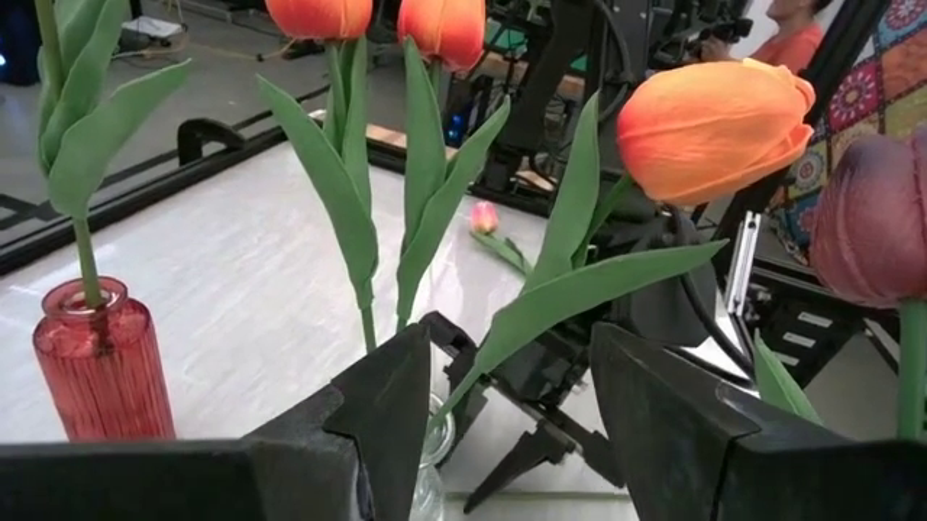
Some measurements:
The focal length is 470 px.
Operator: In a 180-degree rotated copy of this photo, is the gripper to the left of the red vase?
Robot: yes
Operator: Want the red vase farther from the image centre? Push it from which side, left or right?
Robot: right
